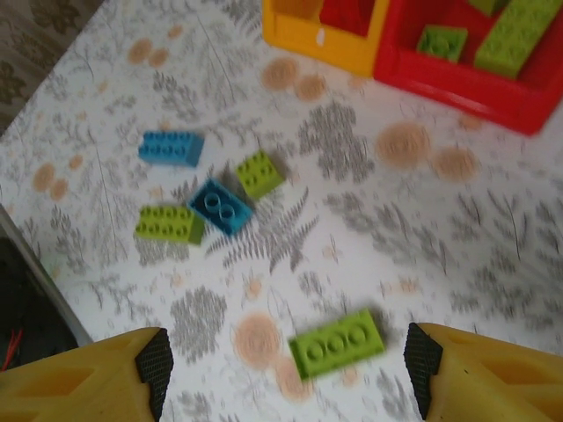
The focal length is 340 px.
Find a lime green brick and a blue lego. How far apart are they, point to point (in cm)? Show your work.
Lime green brick: at (321, 351), depth: about 24.0 cm
Blue lego: at (212, 202), depth: about 29.8 cm
Gap in the image plane: about 13.8 cm
Depth gap = 29.8 - 24.0 = 5.8 cm
Total distance = sqrt(gap in the image plane^2 + depth gap^2) = sqrt(13.8^2 + 5.8^2) = 15.0 cm
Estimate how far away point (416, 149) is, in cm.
27.1
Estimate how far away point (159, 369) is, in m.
0.087
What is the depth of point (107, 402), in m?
0.063
